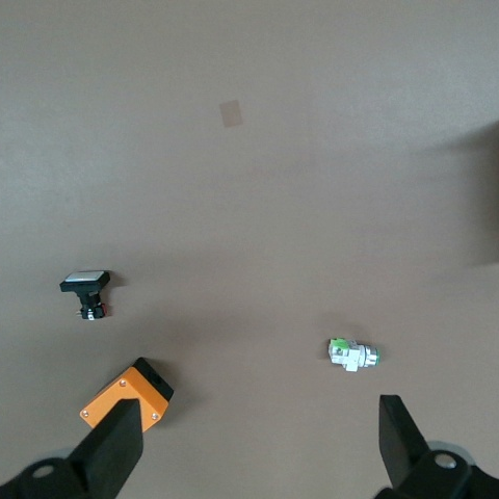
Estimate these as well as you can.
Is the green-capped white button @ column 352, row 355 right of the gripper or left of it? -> Confirmed: right.
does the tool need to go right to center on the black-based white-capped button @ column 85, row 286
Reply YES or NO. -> NO
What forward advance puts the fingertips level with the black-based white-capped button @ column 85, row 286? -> Close to 32.8 centimetres.
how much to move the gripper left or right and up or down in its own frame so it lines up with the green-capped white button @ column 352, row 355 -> Shift 9.3 centimetres right and 9.8 centimetres down.
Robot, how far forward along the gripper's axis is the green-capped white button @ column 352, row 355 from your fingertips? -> Still 34.5 centimetres.
